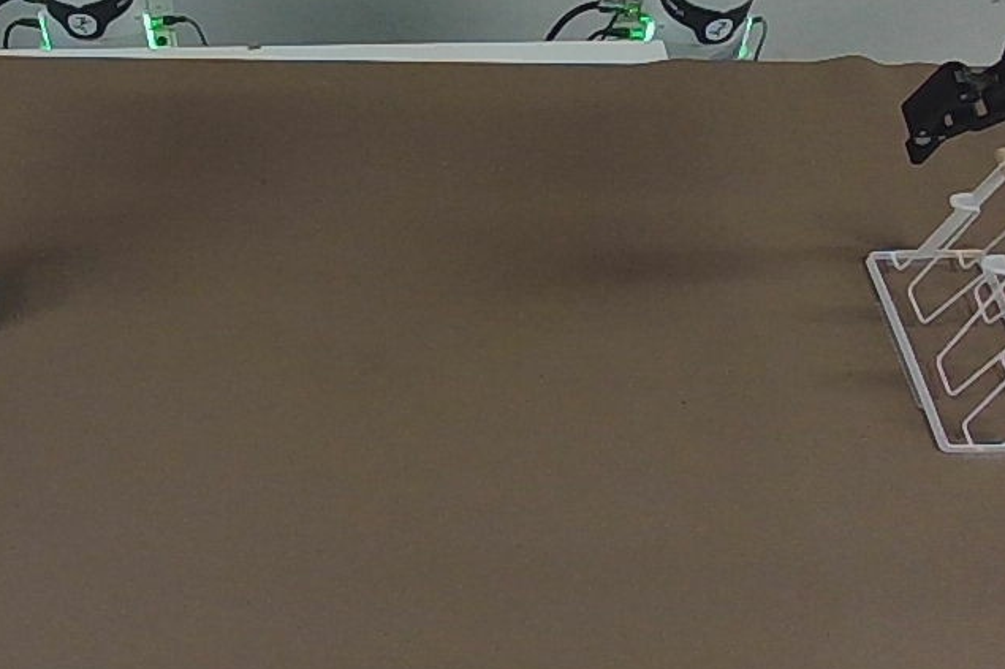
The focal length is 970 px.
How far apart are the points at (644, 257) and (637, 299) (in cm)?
6.0
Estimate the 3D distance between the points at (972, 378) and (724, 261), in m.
0.261
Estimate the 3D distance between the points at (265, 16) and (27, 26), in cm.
69.4
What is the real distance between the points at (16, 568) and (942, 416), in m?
0.888
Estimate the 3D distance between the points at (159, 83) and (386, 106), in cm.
28.7
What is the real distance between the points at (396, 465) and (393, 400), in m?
0.068
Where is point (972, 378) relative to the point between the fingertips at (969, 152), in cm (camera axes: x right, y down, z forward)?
12.3, 20.5, 20.0
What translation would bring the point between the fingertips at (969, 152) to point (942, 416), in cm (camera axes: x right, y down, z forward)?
8.8, 24.1, 19.1
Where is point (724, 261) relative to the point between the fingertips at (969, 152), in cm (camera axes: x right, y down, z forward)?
-8.9, 9.0, 29.9
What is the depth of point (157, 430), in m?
0.944
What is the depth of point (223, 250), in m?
1.071
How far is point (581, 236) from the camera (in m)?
1.089
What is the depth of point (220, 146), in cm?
115.8
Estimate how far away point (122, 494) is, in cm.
90.6
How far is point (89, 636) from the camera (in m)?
0.832
